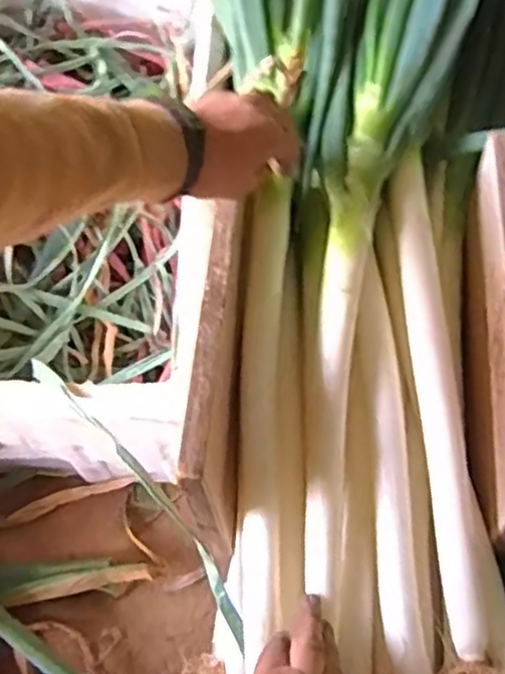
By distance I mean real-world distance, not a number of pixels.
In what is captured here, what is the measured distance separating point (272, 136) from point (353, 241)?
110mm

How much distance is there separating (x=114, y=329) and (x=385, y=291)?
272mm

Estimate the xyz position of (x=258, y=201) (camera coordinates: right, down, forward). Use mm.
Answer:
(7, -110, 595)

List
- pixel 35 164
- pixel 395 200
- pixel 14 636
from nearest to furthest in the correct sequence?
1. pixel 35 164
2. pixel 395 200
3. pixel 14 636

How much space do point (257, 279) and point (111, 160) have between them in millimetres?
195

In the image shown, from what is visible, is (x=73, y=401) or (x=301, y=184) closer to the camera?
(x=73, y=401)

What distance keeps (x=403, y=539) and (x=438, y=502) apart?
0.039 meters

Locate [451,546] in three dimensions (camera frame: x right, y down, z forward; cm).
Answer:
(14.8, 15.5, 52.0)

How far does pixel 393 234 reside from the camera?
58.4cm

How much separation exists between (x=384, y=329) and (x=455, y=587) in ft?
0.653

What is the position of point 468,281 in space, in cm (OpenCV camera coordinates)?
(19.3, -4.9, 63.1)

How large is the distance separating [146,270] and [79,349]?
0.327ft

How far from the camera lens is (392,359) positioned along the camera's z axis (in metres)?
0.561

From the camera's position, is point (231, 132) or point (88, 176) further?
point (231, 132)

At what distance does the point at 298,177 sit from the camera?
2.041 feet

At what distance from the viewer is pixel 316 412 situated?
541mm

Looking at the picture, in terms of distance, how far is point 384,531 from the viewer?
0.526m

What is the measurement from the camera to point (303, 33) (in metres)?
0.638

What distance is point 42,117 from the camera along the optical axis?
38.0 cm

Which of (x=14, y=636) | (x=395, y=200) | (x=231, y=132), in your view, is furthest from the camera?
(x=14, y=636)

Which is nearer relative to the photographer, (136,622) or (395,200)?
(395,200)

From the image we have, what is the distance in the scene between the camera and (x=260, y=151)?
51.6 cm

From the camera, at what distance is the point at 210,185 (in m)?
0.503
